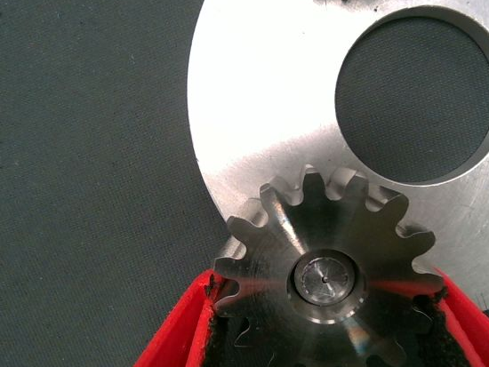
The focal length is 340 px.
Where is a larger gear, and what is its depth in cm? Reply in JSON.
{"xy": [331, 280], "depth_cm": 7.6}
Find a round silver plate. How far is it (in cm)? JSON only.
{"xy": [267, 92], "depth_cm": 10.0}
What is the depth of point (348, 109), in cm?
10.6
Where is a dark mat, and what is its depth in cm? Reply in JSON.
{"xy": [90, 154], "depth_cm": 10.9}
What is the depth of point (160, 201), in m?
0.11
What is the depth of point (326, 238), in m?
0.07
